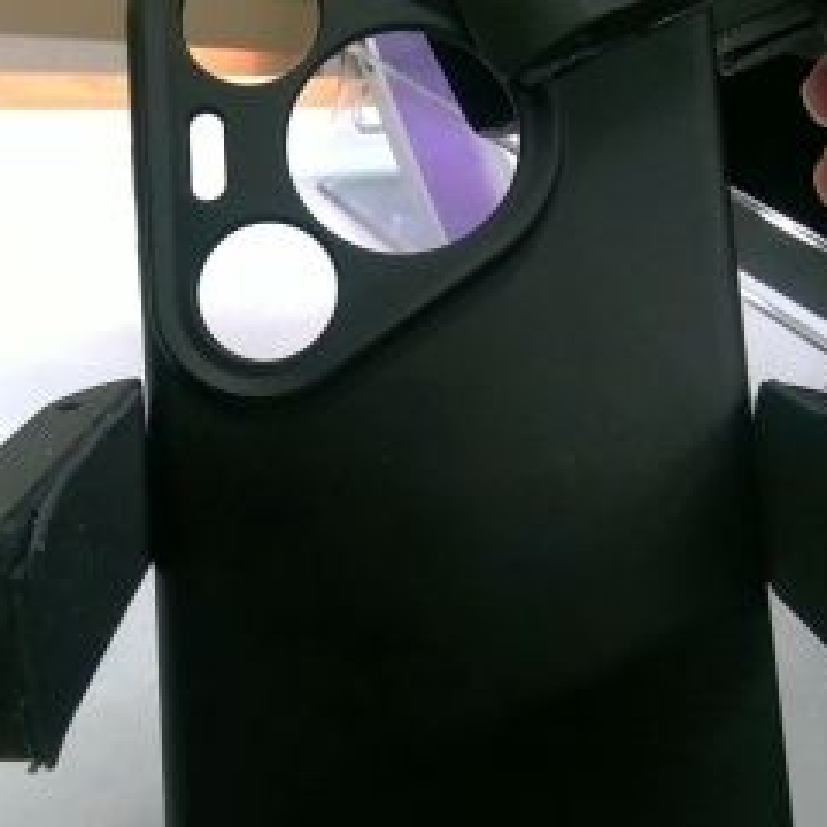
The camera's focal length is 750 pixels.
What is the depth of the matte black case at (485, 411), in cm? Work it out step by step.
Physical span ≈ 7.2 cm
Endpoints: (150, 426), (746, 400)
Span in the image = √((746 - 150)² + (426 - 400)²) = 597 px
Depth = focal length · physical span / span in the image = 750 · 7.2 / 597 = 9.0 cm
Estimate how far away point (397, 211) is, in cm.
38.7
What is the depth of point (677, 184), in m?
0.092
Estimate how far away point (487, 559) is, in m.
0.086
